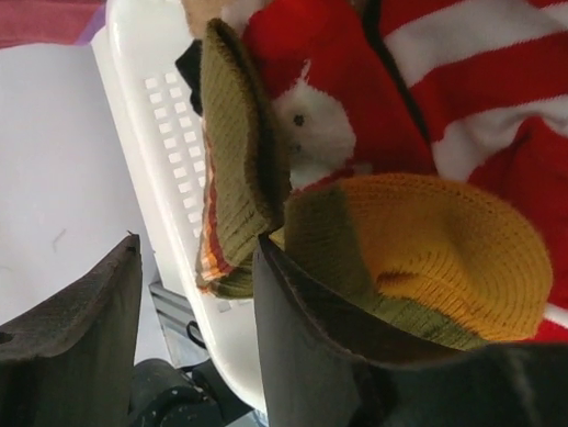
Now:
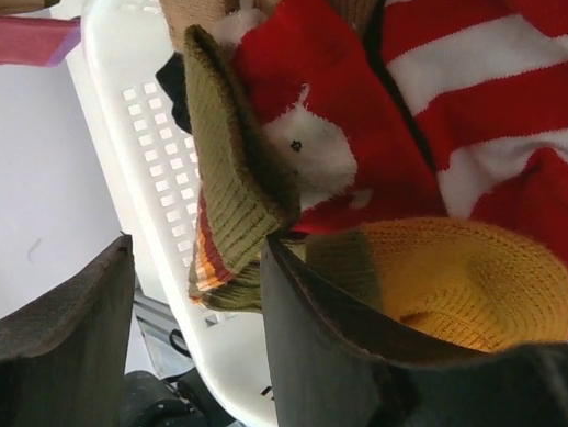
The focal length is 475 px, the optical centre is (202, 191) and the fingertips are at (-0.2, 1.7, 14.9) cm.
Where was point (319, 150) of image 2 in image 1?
[320, 124]
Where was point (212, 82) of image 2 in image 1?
[232, 76]
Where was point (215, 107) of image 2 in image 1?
[234, 101]
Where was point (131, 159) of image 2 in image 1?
[151, 147]
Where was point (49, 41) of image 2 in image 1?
[78, 19]
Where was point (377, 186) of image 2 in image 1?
[375, 159]
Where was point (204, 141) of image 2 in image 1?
[219, 133]
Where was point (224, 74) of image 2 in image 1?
[245, 68]
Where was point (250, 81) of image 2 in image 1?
[258, 60]
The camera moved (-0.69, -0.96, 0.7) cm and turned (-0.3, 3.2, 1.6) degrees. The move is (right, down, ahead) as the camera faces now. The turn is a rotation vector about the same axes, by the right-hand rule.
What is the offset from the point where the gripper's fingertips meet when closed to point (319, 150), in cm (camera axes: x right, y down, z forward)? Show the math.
Same point in image 1: (320, 124)
Lens distortion: small
Without the rotation = (320, 124) rotated by (0.3, -3.2, -1.6) degrees = (290, 119)
Shift in y = 119 - 150 = -31 px
Pixels from centre = 119 - 191 = -72 px
Depth = (focal length * move down - pixels from centre * move ahead) / shift = (475 * (-0.96) - (-72) * 0.7) / (-31) = (-456 - (-50.4)) / (-31) = -405.6 / (-31) = 13.1 cm
Right of the camera = (x - centre x) * depth / focal length = (319 - 202) * 13.1 / 475 = 3.2 cm
Down from the camera = (y - centre y) * depth / focal length = (150 - 191) * 13.1 / 475 = -1.1 cm
Offset = (right, down, depth) - fingertips = (3.2, -1.1, 13.1) - (-0.2, 1.7, 14.9) = (3.4, -2.8, -1.8) cm
Between the fingers? no
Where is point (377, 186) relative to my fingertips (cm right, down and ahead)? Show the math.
Same point in image 1: (375, 159)
Lens distortion: small
Without the rotation = (375, 159) rotated by (0.3, -3.2, -1.6) degrees = (345, 153)
Shift in y = 153 - 186 = -33 px
Pixels from centre = 153 - 191 = -38 px
Depth = (focal length * move down - pixels from centre * move ahead) / shift = (475 * (-0.96) - (-38) * 0.7) / (-33) = (-456 - (-26.6)) / (-33) = -429.4 / (-33) = 13.0 cm
Right of the camera = (x - centre x) * depth / focal length = (377 - 202) * 13.0 / 475 = 4.8 cm
Down from the camera = (y - centre y) * depth / focal length = (186 - 191) * 13.0 / 475 = -0.1 cm
Offset = (right, down, depth) - fingertips = (4.8, -0.1, 13.0) - (-0.2, 1.7, 14.9) = (5.0, -1.8, -1.9) cm
Between the fingers? no
